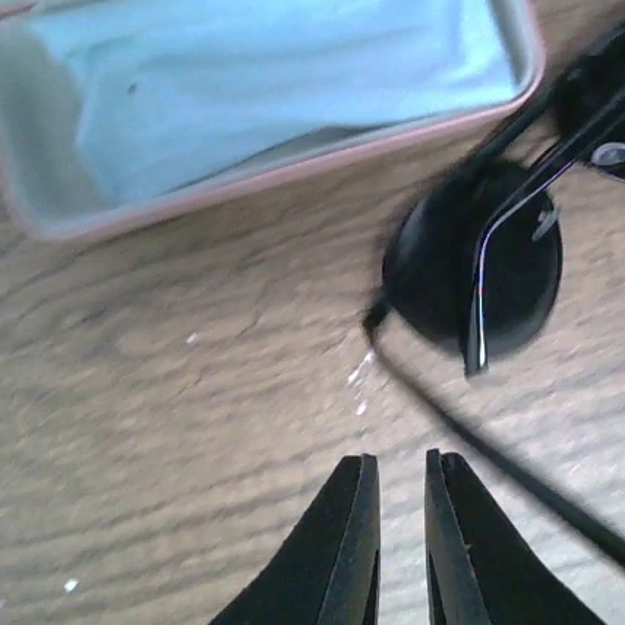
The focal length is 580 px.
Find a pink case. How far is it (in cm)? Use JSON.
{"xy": [50, 201], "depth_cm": 17.2}
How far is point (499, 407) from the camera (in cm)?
18.6
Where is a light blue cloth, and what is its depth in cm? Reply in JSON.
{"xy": [362, 31], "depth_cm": 17.0}
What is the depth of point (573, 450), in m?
0.19
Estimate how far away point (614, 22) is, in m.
0.18
